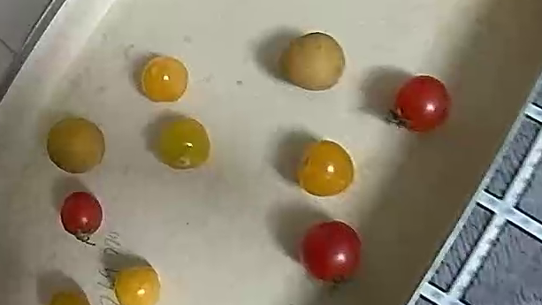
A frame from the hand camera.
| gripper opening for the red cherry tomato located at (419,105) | 0.02 m |
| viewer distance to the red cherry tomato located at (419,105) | 0.20 m |
